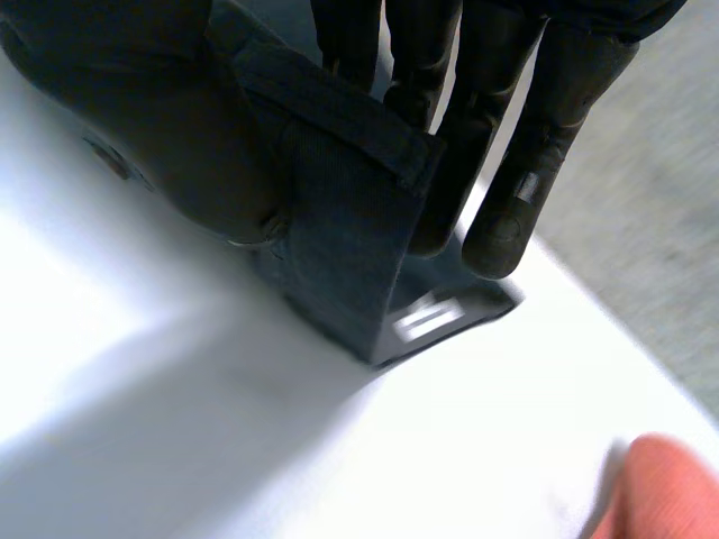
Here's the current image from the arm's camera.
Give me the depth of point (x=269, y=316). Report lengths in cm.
Point (x=269, y=316) sits about 24.9 cm away.
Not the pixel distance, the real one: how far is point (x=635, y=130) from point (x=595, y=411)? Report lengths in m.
0.343 m or so.
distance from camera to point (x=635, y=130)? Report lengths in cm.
That's 52.6 cm.
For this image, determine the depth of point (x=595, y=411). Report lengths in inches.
15.6 in or so.
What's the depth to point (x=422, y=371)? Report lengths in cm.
About 29.4 cm.
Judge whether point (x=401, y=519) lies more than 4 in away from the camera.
yes
